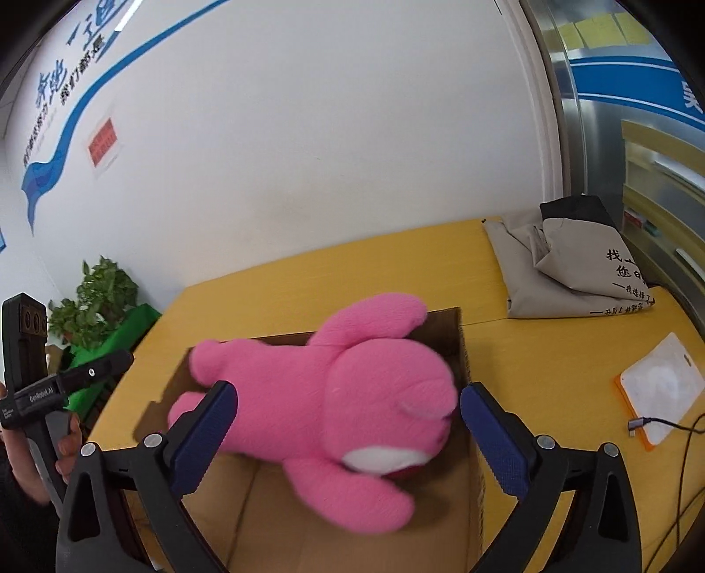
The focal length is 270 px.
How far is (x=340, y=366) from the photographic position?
0.255 metres

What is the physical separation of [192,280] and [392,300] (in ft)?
3.087

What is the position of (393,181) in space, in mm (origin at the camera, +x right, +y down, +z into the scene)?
(117, -316, 647)

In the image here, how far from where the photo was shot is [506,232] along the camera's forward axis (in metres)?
0.506

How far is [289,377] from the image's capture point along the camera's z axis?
10.71 inches

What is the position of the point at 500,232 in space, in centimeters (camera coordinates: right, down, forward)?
(33.6, -15.6, 51.3)

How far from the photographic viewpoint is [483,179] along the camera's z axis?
1.956 ft

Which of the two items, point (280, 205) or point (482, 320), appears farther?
point (280, 205)

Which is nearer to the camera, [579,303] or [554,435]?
[554,435]

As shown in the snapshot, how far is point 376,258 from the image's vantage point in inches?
25.41

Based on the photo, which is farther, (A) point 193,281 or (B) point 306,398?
(A) point 193,281

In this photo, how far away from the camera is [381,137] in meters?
0.575

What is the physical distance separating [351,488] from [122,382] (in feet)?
2.579

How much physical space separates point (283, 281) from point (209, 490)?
1.764 feet

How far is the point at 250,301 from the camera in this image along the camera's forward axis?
2.223 feet

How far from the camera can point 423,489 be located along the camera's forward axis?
0.229 m

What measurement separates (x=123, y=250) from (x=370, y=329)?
125.1cm
